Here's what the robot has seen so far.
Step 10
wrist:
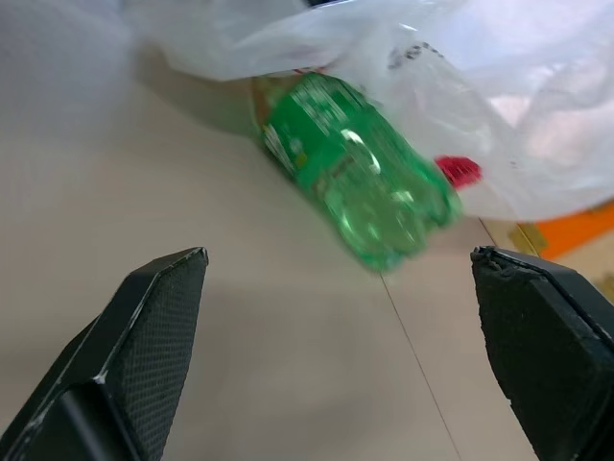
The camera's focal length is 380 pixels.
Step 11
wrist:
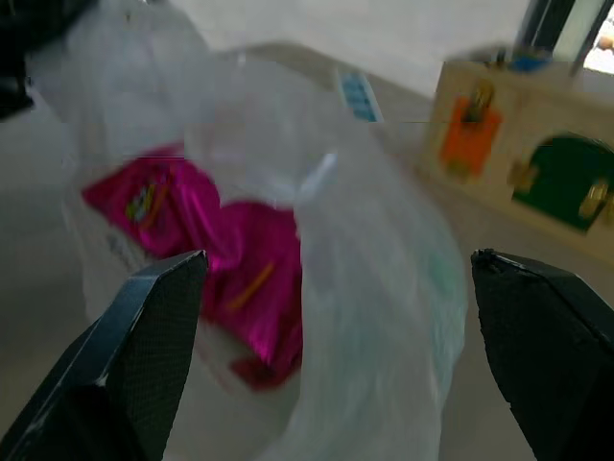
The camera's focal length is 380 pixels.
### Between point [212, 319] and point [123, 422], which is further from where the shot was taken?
Point [212, 319].

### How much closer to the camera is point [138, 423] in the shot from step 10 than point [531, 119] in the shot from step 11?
25.9cm.

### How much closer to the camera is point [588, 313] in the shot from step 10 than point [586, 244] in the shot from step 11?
26.1cm.

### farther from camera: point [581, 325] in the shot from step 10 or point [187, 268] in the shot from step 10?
Point [187, 268] in the shot from step 10.

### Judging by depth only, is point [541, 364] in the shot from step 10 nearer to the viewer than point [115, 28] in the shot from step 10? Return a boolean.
True

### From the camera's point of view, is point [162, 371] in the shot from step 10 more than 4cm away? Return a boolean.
True

